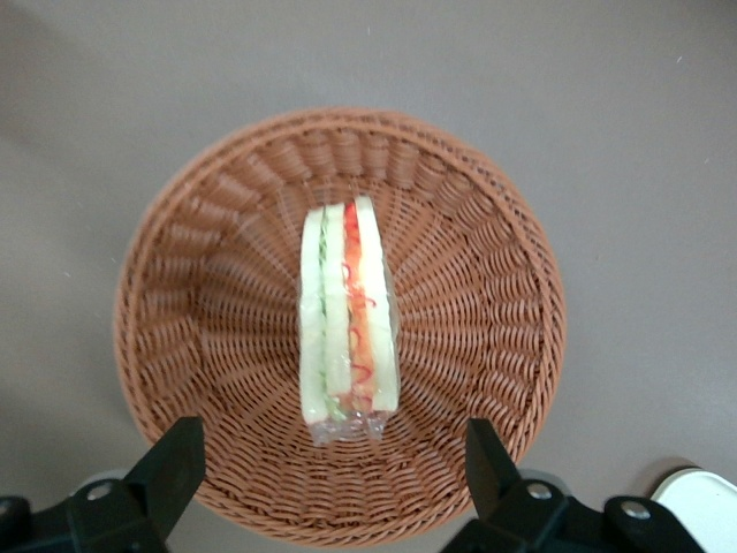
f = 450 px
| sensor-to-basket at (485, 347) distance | 33.6 cm |
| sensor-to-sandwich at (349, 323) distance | 23.7 cm |
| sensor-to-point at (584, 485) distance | 36.8 cm |
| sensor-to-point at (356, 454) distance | 33.9 cm |
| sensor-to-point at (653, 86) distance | 33.3 cm |
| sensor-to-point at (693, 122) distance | 33.7 cm |
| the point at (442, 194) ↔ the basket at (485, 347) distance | 11.9 cm |
